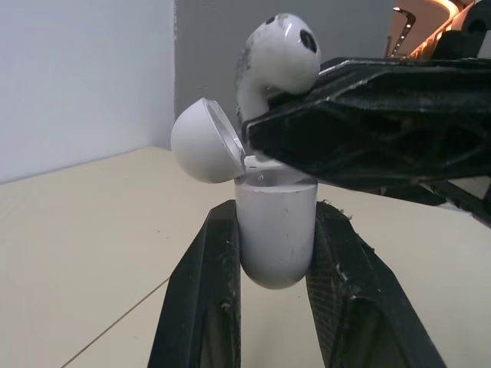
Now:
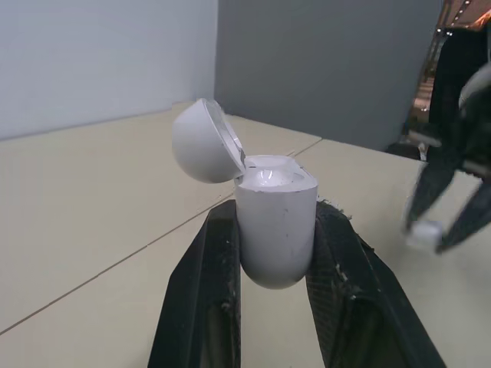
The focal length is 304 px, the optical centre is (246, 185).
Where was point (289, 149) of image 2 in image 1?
hidden
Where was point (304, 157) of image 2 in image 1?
hidden
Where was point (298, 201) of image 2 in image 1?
moved
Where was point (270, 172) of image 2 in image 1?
moved
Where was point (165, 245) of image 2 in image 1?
[117, 336]
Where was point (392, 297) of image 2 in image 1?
on the gripper
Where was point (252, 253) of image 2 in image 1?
on the gripper
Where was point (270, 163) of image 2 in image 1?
moved
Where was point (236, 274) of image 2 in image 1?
on the gripper
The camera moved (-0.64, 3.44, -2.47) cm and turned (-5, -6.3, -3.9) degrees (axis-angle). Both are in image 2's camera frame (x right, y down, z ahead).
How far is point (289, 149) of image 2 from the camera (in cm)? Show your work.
Same point in image 1: hidden, so can't triangulate
Depth ≈ 57.7 cm
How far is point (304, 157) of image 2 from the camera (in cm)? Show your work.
Same point in image 1: hidden, so can't triangulate
Depth ≈ 53.5 cm
